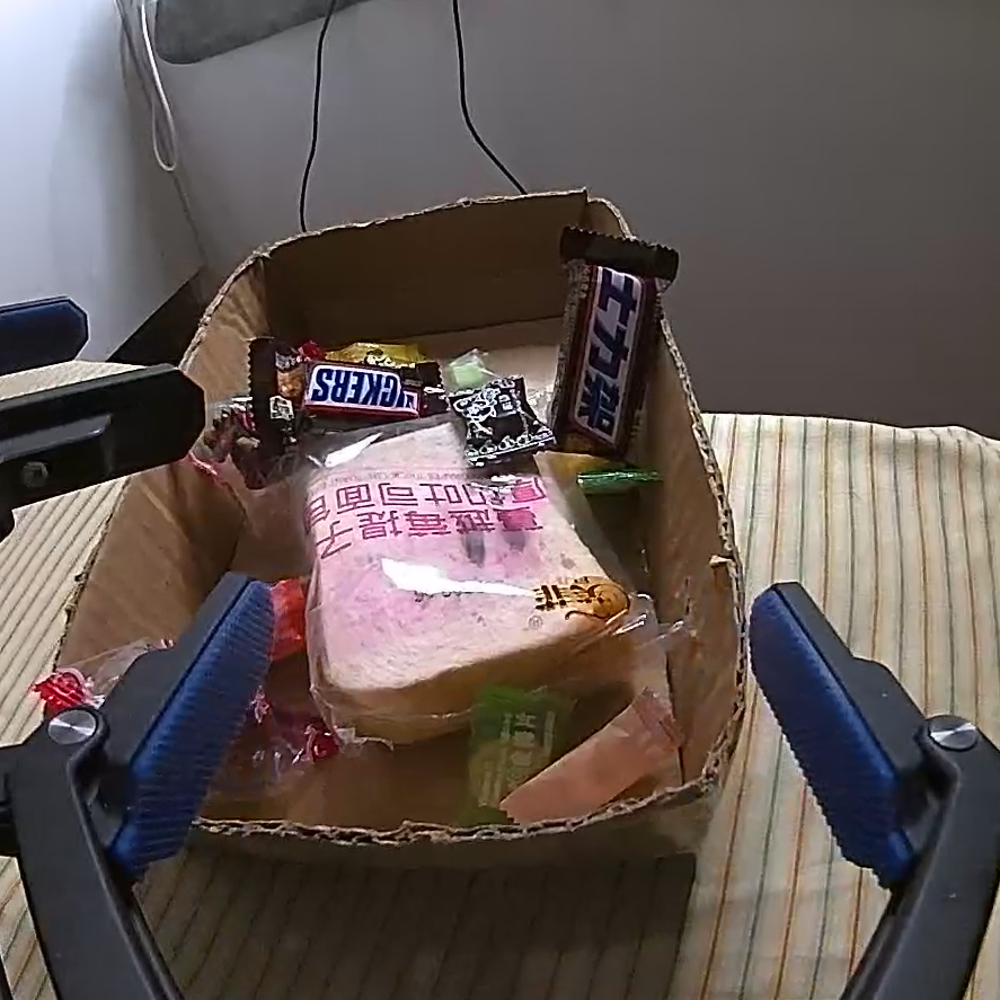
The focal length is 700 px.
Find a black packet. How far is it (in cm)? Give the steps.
Pixel: (502, 423)
Edges: (464, 435), (534, 407)
Size in pixels = √((534 - 464)² + (435 - 407)²) = 75 px
True size ≈ 2.5 cm
Distance from the camera = focal length × true size / size in pixels = 700 × 2.5 / 75 = 23.3 cm
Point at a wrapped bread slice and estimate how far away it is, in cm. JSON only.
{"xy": [434, 591], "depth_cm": 18.0}
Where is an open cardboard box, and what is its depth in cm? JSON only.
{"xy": [715, 502], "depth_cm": 16.0}
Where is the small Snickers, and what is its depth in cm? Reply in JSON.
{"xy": [366, 389], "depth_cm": 24.3}
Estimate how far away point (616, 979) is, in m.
0.12
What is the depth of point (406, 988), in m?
0.13
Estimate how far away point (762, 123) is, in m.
0.46
